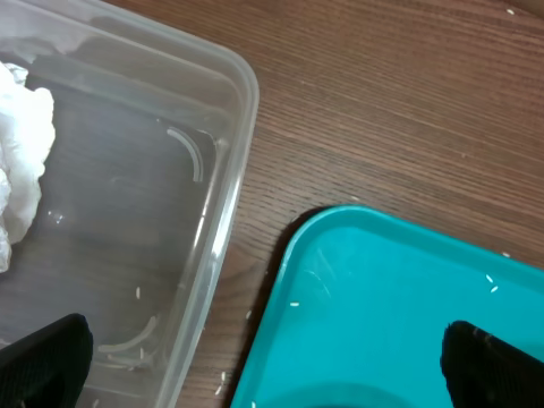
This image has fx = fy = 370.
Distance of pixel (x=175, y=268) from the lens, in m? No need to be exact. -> 0.24
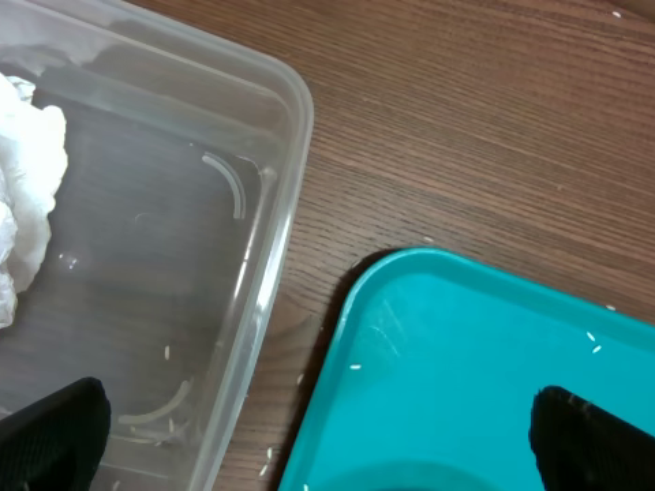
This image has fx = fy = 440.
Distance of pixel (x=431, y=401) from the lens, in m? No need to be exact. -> 0.26
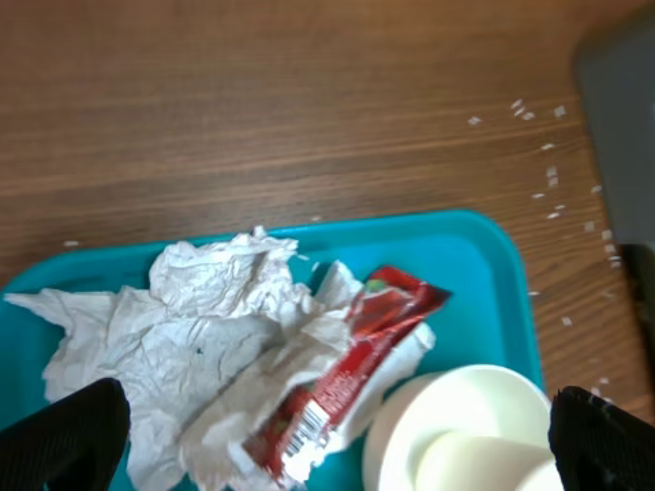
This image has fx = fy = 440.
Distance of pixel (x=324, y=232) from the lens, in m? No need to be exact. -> 0.25
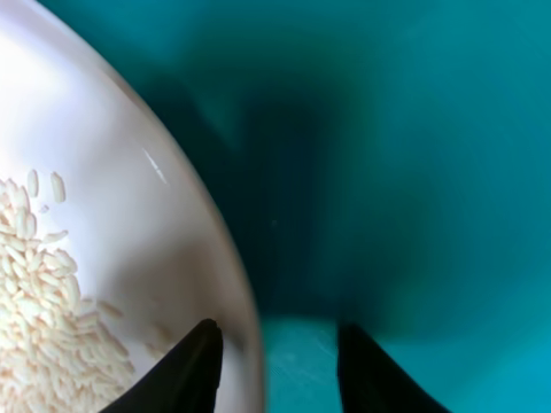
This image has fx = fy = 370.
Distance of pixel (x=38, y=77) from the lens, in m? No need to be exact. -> 0.08
